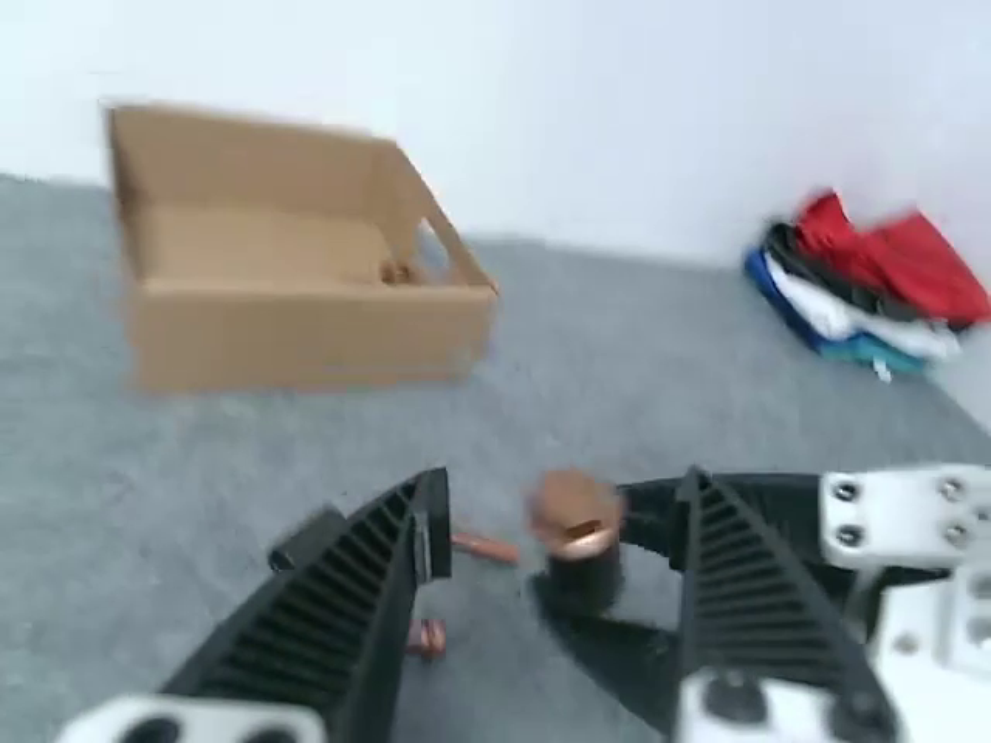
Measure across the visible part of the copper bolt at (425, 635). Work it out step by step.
Actual size ≈ 1.5 cm
Endpoints: (425, 619), (425, 658)
Size in the image = 658 − 619 = 39 px
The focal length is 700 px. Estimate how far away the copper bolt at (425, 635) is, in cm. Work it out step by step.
Distance = focal length × actual size ÷ size in the image = 700 × 1.5 ÷ 39 = 26.9 cm
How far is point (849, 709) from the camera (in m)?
0.073
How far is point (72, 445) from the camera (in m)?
0.315
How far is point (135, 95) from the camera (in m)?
0.452
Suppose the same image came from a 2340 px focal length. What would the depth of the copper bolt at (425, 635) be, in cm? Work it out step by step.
Distance = focal length × actual size ÷ size in the image = 2340 × 1.5 ÷ 39 = 90.0 cm
